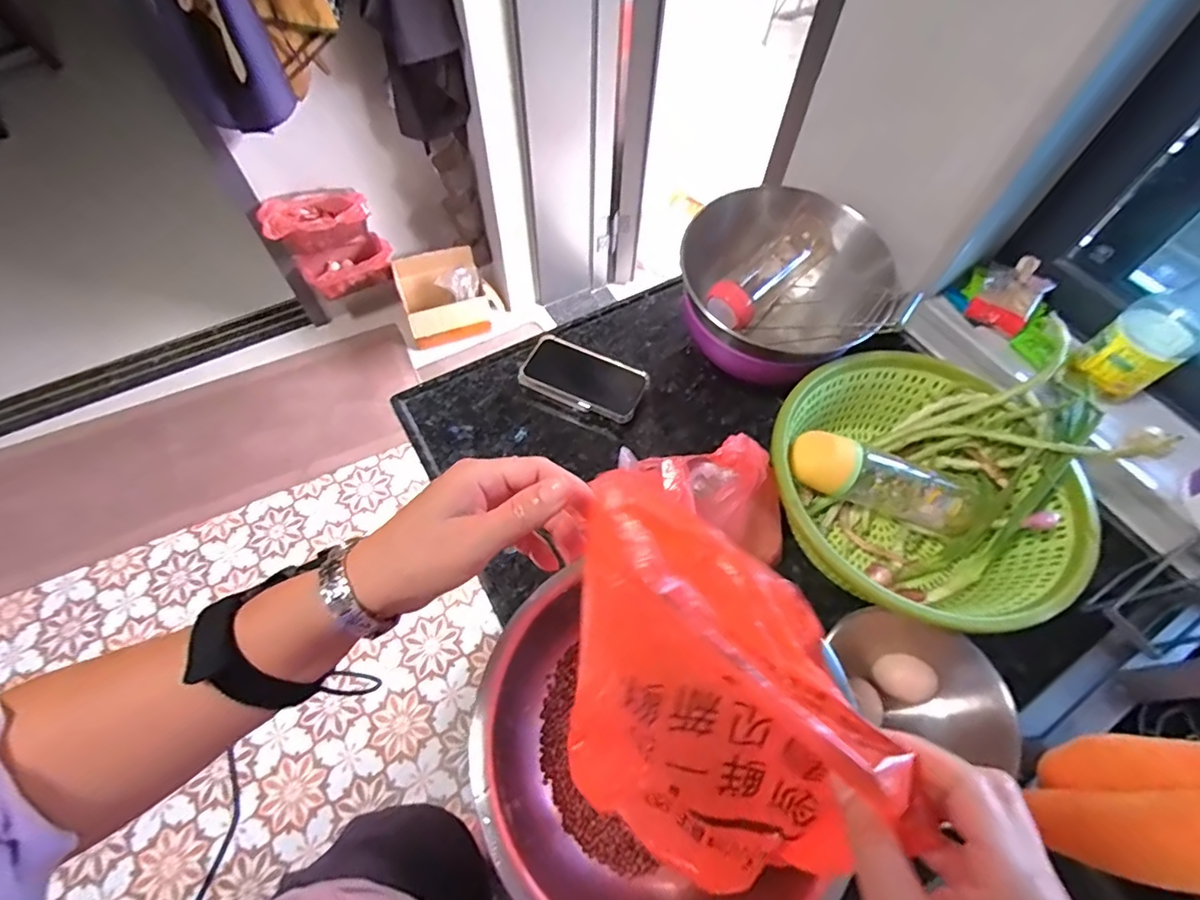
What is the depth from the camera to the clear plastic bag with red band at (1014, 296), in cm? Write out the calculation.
Edge pixels: (1035, 257), (982, 326)
Real size across the line of sight: about 10.0 cm
Size in the image = sqrt((1035 - 982)^2 + (326 - 257)^2) = 87 px
Focal length: about 530 px
Depth = focal length * real size / size in the image = 530 * 10.0 / 87 = 60.9 cm
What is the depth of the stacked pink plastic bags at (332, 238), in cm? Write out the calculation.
Edge pixels: (295, 192), (351, 294)
Real size across the line of sight: about 34.7 cm
Size in the image = sqrt((351 - 295)^2 + (294 - 192)^2) = 116 px
Depth = focal length * real size / size in the image = 530 * 34.7 / 116 = 158.5 cm
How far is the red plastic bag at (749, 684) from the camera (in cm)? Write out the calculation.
Edge pixels: (595, 490), (851, 864)
Real size across the line of sight: about 25.3 cm
Size in the image = sqrt((851 - 595)^2 + (864 - 490)^2) = 453 px
Depth = focal length * real size / size in the image = 530 * 25.3 / 453 = 29.6 cm
